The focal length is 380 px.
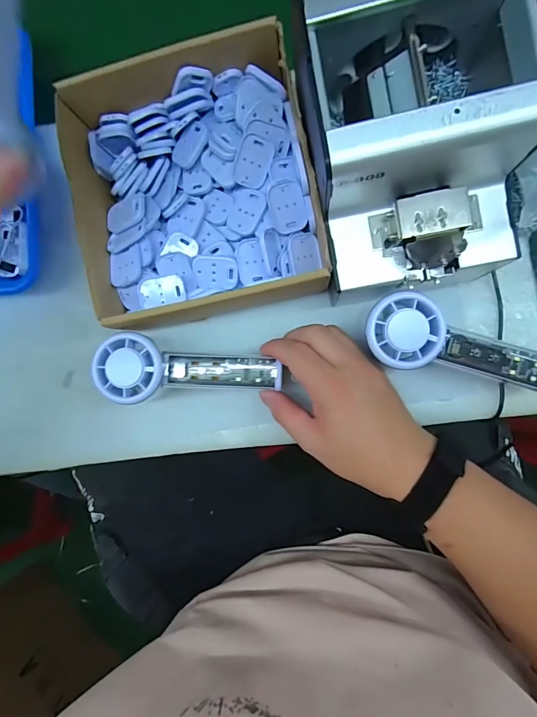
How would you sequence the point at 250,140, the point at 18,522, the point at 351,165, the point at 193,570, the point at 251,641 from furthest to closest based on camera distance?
1. the point at 18,522
2. the point at 193,570
3. the point at 250,140
4. the point at 251,641
5. the point at 351,165

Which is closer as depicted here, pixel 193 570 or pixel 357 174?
pixel 357 174

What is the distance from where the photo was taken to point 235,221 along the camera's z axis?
0.33 meters

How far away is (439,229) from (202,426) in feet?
0.81

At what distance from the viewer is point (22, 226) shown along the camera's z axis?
0.36 m

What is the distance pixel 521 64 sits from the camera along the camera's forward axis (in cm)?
21.4

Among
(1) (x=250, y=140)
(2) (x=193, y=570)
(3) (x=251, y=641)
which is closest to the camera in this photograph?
(3) (x=251, y=641)

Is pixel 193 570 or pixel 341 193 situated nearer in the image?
pixel 341 193

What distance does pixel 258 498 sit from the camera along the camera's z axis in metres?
0.47

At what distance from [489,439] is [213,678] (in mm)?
408

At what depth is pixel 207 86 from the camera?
31.7 centimetres

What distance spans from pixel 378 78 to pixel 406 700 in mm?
366

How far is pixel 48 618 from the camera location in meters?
1.14

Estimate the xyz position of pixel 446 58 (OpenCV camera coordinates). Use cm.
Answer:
(12.4, -20.8, 26.4)

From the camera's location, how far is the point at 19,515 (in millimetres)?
1010

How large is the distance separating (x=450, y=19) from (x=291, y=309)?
8.55 inches

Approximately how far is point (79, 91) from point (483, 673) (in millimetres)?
499

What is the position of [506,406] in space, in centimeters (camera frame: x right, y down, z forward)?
(20.6, 4.2, 32.9)

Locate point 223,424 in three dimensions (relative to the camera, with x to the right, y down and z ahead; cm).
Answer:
(-4.1, 6.0, 34.5)

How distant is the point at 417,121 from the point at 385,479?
0.22 metres

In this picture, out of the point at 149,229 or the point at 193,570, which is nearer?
the point at 149,229

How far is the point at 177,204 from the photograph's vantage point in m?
0.33

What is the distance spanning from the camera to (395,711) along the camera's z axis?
212mm
